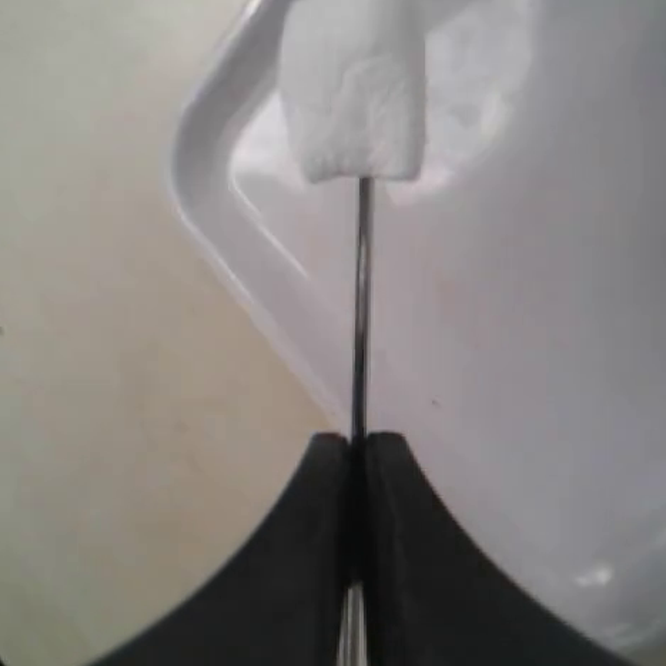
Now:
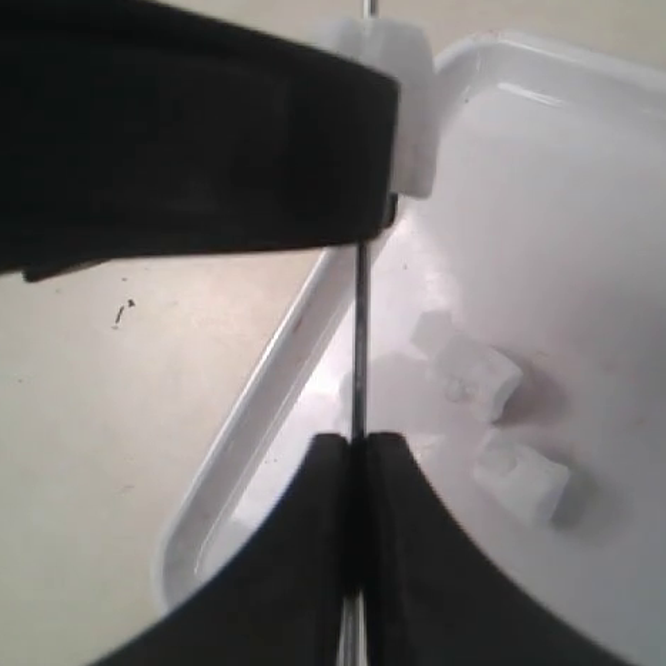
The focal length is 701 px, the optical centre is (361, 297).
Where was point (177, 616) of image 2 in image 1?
on the gripper
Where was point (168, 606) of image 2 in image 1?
[180, 189]
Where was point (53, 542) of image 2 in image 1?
[43, 103]
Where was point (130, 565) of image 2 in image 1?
[135, 139]
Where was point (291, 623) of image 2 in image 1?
on the gripper
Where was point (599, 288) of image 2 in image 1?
out of view
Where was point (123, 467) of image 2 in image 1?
[130, 14]
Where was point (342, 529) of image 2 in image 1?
on the gripper
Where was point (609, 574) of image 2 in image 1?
out of view
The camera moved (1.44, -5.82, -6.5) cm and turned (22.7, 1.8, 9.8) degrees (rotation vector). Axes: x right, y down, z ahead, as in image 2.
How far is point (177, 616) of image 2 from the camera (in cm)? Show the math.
Match in image 1: it moves with the camera, so can't triangulate
Depth ≈ 6.7 cm
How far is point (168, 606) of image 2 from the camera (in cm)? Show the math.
Match in image 1: (180, 189)
Lens distortion: small
Corrected for the turn = (180, 189) rotated by (-22.7, -1.8, -9.8) degrees = (159, 506)
Shift in y = 506 - 606 = -100 px
Pixels from centre = 506 - 297 = 209 px
Depth = (focal length × move down - pixels from centre × move ahead) / shift = (701 × (-5.82) - 209 × (-6.5)) / (-100) = (-4079.82 - (-1358.5)) / (-100) = -2721.32 / (-100) = 27.2 cm
